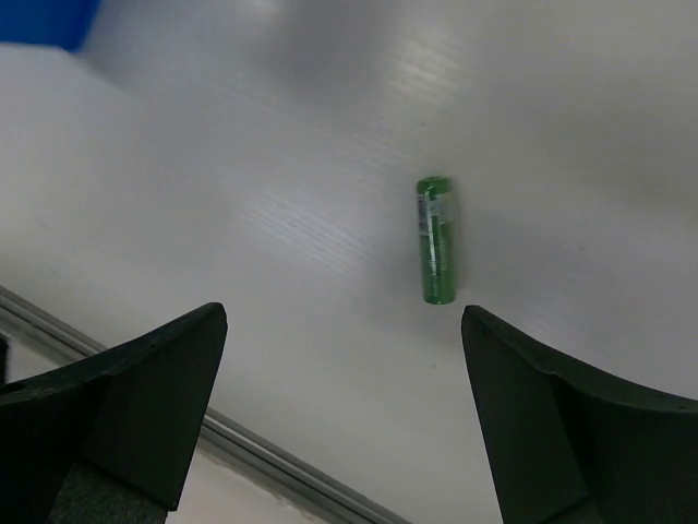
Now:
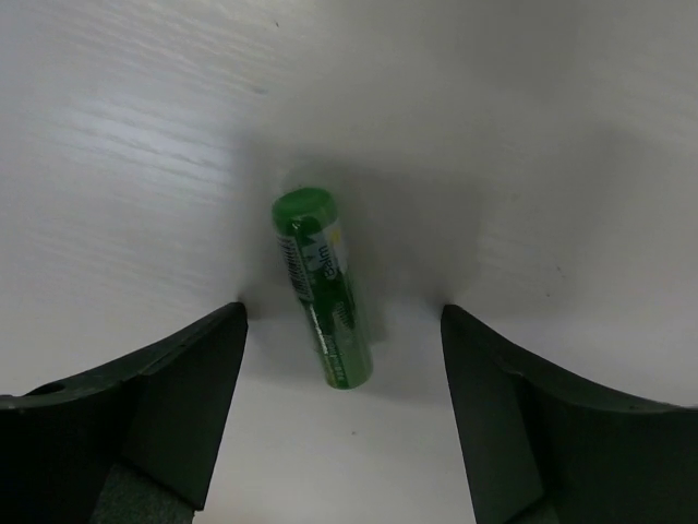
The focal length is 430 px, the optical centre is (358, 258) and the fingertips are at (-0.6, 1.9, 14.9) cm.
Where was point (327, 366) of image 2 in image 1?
[428, 283]
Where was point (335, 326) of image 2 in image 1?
[439, 254]
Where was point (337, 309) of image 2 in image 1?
[442, 244]
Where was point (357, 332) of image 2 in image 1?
[450, 264]
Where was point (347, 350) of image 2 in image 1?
[443, 274]
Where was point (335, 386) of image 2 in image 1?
[429, 301]
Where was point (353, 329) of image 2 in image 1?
[448, 260]
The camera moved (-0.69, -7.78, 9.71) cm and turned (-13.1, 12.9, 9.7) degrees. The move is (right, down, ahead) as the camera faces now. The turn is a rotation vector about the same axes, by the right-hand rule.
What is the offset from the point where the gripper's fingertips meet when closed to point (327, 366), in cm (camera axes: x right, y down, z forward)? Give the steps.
Same point in image 1: (428, 283)
Lens distortion: small
Without the rotation = (428, 283) rotated by (13.1, -12.9, -9.7) degrees = (326, 180)
Shift in y = 180 − 366 = -186 px
Pixels from centre = 180 − 258 = -78 px
Depth = (focal length × move down − pixels from centre × move ahead) ÷ shift = (430 × (-7.78) − (-78) × 9.71) ÷ (-186) = (-3345.4 − (-757.38)) ÷ (-186) = -2588.02 ÷ (-186) = 13.9 cm
Right of the camera = (x − centre x) × depth ÷ focal length = (327 − 358) × 13.9 ÷ 430 = -1.0 cm
Down from the camera = (y − centre y) × depth ÷ focal length = (366 − 258) × 13.9 ÷ 430 = 3.5 cm
From the fingertips = (right, down, depth) − fingertips = (-1.0, 3.5, 13.9) − (-0.6, 1.9, 14.9) = (-0.4, 1.6, -1.0) cm
Between the fingers? yes
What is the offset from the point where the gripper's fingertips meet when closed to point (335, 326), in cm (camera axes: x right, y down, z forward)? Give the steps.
Same point in image 1: (439, 254)
Lens distortion: small
Without the rotation = (439, 254) rotated by (13.1, -12.9, -9.7) degrees = (332, 149)
Shift in y = 149 − 326 = -177 px
Pixels from centre = 149 − 258 = -109 px
Depth = (focal length × move down − pixels from centre × move ahead) ÷ shift = (430 × (-7.78) − (-109) × 9.71) ÷ (-177) = (-3345.4 − (-1058.39)) ÷ (-177) = -2287.01 ÷ (-177) = 12.9 cm
Right of the camera = (x − centre x) × depth ÷ focal length = (335 − 358) × 12.9 ÷ 430 = -0.7 cm
Down from the camera = (y − centre y) × depth ÷ focal length = (326 − 258) × 12.9 ÷ 430 = 2.0 cm
From the fingertips = (right, down, depth) − fingertips = (-0.7, 2.0, 12.9) − (-0.6, 1.9, 14.9) = (-0.1, 0.1, -2.0) cm
Between the fingers? maybe
